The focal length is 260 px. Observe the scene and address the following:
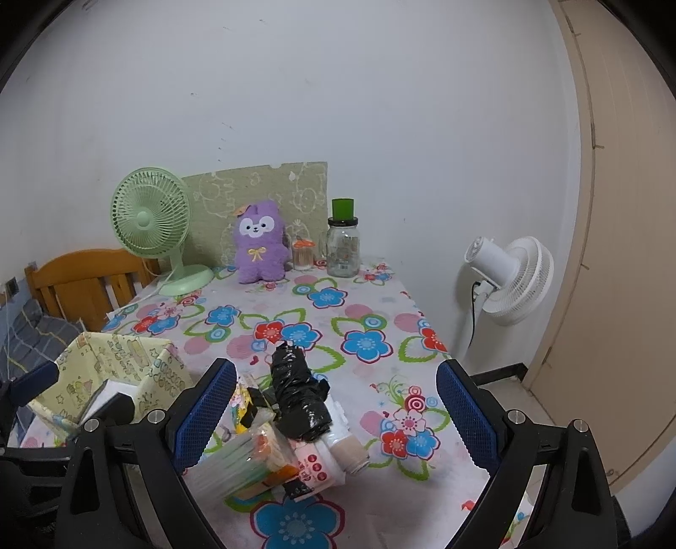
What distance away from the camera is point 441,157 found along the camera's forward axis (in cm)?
65.3

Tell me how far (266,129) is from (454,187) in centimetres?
57.1

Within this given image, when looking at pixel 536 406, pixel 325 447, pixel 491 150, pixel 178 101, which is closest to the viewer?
pixel 325 447

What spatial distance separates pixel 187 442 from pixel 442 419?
0.931ft

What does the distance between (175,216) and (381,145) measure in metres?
0.551

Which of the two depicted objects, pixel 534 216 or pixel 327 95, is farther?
pixel 534 216

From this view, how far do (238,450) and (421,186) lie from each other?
2.455ft

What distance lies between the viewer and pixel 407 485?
0.191m

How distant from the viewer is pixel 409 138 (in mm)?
624

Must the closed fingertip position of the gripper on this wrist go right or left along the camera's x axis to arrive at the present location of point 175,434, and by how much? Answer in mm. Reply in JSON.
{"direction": "left", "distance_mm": 50}

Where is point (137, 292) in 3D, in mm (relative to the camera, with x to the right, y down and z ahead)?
(-704, 10, 726)

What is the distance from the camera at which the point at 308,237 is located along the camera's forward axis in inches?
28.62

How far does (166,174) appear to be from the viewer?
1.395 ft

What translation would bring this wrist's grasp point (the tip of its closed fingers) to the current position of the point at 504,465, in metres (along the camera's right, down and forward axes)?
(0.044, 0.010, -0.083)

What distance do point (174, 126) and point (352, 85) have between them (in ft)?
1.687

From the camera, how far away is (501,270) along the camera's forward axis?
62.1cm

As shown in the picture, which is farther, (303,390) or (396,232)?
(396,232)

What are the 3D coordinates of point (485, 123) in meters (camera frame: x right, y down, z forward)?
(0.475, -0.528, 0.602)

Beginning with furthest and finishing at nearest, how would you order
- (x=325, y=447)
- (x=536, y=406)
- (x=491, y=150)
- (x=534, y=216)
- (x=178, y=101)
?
(x=536, y=406) > (x=534, y=216) > (x=491, y=150) > (x=178, y=101) > (x=325, y=447)

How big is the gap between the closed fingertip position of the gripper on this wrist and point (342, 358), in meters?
0.249

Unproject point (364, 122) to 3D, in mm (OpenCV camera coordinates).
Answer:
(77, -452, 599)

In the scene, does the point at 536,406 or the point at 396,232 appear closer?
the point at 396,232

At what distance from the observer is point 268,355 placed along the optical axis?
0.375m

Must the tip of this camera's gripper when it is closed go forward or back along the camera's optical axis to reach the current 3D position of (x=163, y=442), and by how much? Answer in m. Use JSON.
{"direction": "back", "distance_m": 0.074}

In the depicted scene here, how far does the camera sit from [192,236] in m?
0.684

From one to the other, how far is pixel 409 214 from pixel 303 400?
64.5 centimetres

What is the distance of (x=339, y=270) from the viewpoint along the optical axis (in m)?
0.621
